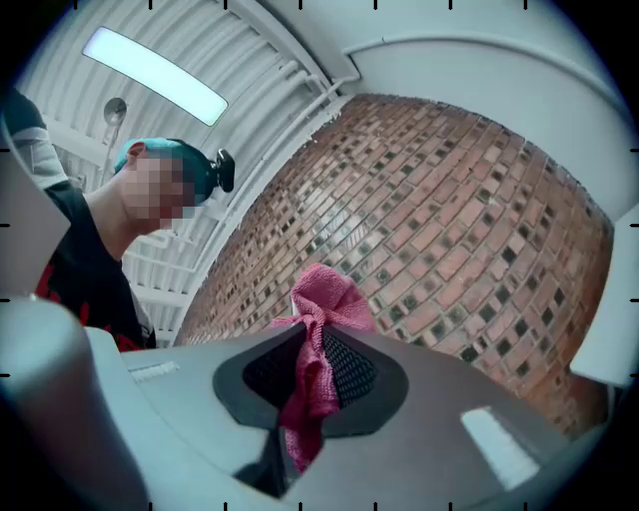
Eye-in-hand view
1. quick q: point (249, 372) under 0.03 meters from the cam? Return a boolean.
false
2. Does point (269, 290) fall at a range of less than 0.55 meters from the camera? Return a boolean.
false
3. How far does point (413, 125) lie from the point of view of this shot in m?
It's roughly 0.555 meters from the lens.
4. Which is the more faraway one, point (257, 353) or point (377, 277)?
Point (377, 277).
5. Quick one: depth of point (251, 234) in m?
1.073 meters from the camera.
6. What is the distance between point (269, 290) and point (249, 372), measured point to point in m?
Straight line: 0.789 meters.
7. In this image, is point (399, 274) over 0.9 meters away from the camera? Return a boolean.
false
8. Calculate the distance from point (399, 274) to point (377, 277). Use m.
Looks like 0.075 meters.
